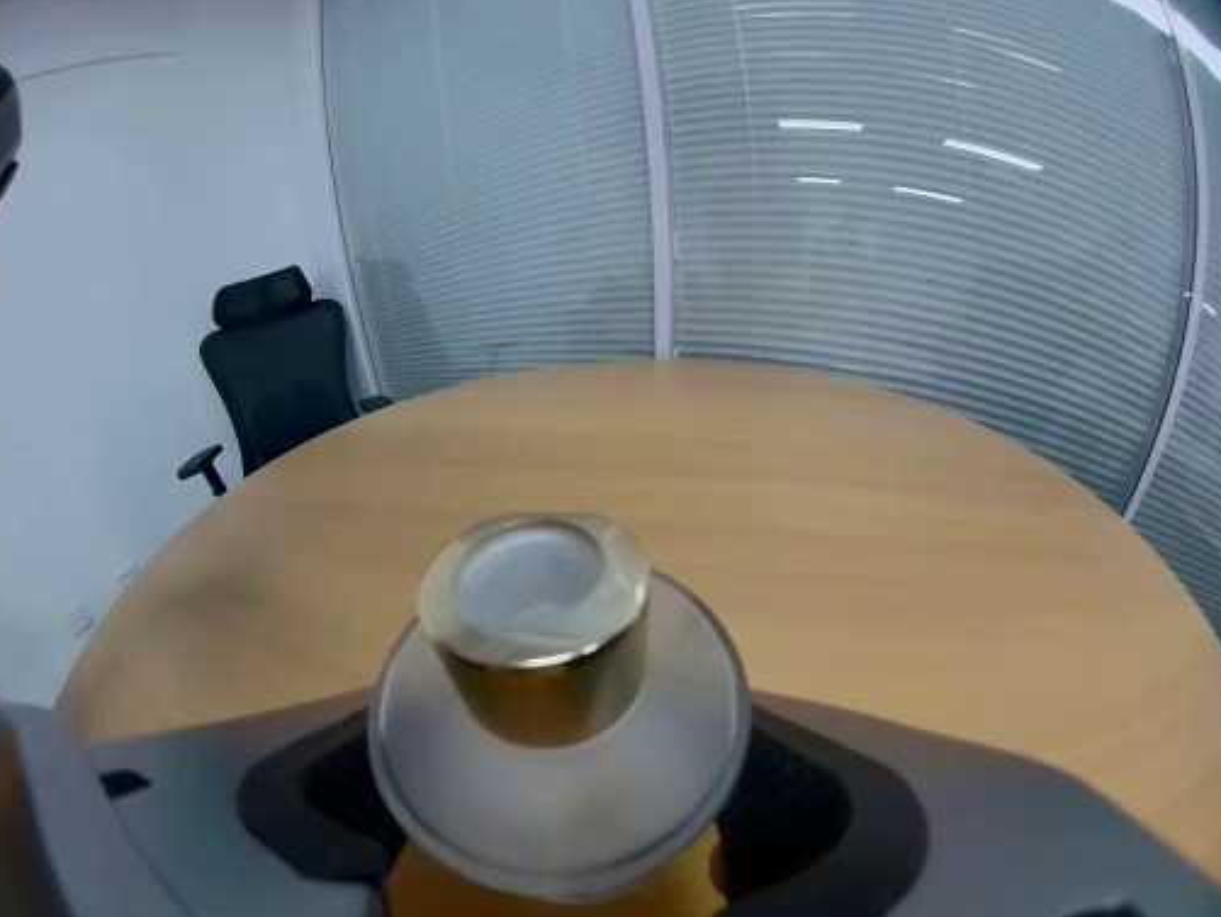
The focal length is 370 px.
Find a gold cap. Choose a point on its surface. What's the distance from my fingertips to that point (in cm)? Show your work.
Where the fingertips would meet: pixel (540, 677), depth ≈ 10.7 cm
Gold cap: pixel (533, 606), depth ≈ 7.0 cm
Forward = object depth - fingertip depth = 7.0 - 10.7 = -3.7 cm
Right of the fingertips ≈ 0.1 cm
Down from the fingertips ≈ -3.3 cm
Straight-line distance = √(forward² + right² + down²) = √((-3.7)² + 0.1² + (-3.3)²) = 5.0 cm
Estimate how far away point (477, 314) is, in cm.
90.6
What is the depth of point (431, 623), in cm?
6.6
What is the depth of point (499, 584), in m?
0.071
